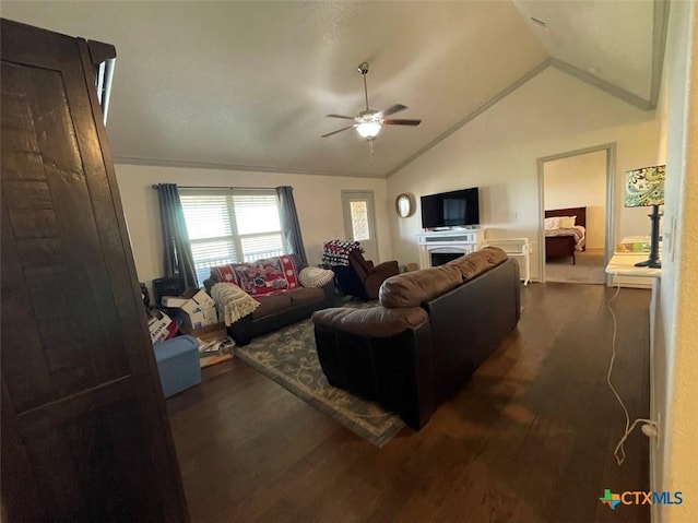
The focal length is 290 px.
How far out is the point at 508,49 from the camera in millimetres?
3777

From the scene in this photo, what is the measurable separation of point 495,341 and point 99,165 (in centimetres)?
284

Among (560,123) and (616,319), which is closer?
(616,319)

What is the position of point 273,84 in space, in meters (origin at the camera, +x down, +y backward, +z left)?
(-1.95, -3.19, 0.83)

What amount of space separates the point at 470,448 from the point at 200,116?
3.99 meters

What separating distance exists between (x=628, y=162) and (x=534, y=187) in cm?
113

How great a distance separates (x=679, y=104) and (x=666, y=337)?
0.75m

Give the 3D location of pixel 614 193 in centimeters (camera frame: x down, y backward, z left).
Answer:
(-95, -407, -373)

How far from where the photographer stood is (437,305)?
183 centimetres

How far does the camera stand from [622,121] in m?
3.97

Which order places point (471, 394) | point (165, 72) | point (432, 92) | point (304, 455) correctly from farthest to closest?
point (432, 92), point (165, 72), point (471, 394), point (304, 455)

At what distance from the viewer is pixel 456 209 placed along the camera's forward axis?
5689mm

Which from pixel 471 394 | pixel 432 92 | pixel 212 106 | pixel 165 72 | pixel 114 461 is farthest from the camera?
pixel 432 92

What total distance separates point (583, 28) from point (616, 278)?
3363 mm

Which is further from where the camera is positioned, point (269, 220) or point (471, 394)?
point (269, 220)

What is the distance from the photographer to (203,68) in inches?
108

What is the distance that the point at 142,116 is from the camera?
3.06m

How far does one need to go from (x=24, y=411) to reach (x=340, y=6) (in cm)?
327

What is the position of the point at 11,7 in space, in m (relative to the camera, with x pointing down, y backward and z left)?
(-1.64, -1.87, 2.18)

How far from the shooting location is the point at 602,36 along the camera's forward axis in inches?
108

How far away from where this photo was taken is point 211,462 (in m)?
1.74

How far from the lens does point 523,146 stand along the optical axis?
4.82 metres

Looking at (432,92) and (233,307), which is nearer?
(233,307)
